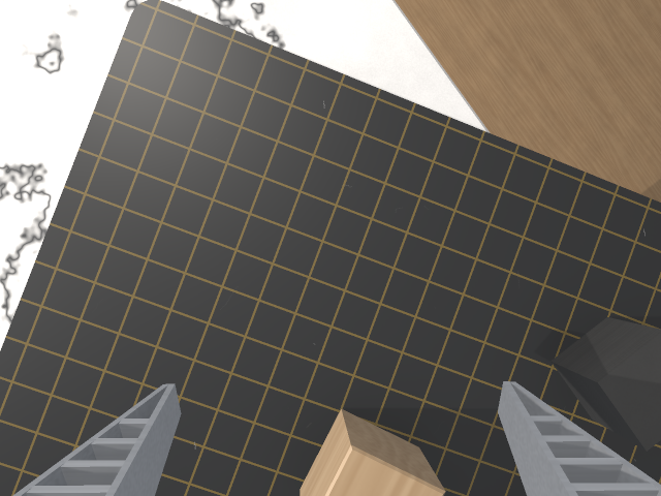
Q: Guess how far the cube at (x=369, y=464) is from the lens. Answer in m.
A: 0.191 meters
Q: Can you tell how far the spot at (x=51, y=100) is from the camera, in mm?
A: 226 millimeters
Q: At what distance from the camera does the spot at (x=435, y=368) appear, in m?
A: 0.238 meters
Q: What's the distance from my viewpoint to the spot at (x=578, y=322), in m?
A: 0.243 meters
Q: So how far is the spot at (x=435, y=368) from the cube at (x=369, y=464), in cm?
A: 6.6 centimeters
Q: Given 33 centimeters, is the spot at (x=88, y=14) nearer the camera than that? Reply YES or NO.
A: YES
